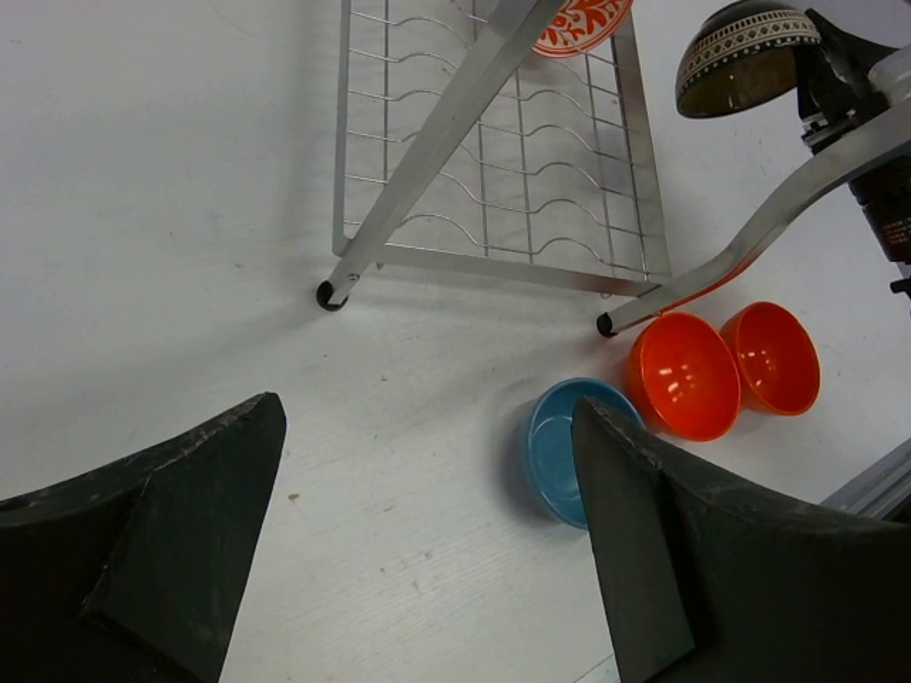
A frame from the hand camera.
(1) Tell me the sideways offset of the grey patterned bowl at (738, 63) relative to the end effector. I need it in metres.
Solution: Right by 0.230m.
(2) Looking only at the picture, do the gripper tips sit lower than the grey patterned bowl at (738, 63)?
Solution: Yes.
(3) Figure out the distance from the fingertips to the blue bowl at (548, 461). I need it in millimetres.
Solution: About 326mm.
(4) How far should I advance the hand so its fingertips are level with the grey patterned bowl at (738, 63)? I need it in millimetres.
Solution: About 362mm.
